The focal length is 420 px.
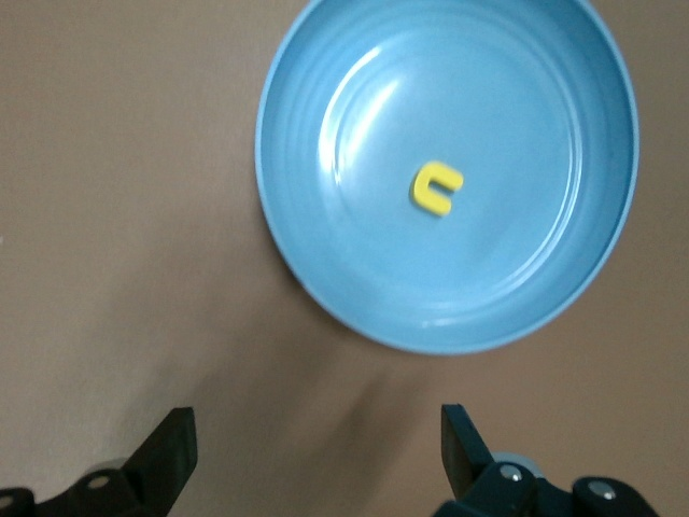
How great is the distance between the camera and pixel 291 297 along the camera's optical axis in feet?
0.73

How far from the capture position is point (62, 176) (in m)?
0.20

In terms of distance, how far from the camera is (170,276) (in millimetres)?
213

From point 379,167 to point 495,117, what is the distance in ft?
0.23

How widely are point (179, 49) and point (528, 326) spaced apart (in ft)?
0.74

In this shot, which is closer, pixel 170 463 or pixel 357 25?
pixel 170 463

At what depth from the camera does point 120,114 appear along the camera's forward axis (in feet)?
0.66

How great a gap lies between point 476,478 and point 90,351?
19.3cm

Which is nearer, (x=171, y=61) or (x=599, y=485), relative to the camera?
(x=599, y=485)

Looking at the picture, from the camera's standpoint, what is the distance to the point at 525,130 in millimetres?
225

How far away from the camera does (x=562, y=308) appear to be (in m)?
0.22

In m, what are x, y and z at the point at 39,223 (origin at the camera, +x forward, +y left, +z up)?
(0.200, 0.150, 0.018)

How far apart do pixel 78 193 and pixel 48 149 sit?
24 mm

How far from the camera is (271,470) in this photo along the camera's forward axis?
0.762 ft

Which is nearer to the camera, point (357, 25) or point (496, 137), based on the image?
point (357, 25)

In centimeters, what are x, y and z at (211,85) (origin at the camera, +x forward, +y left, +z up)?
(20.6, 6.7, 8.7)

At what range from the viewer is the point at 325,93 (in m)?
0.21
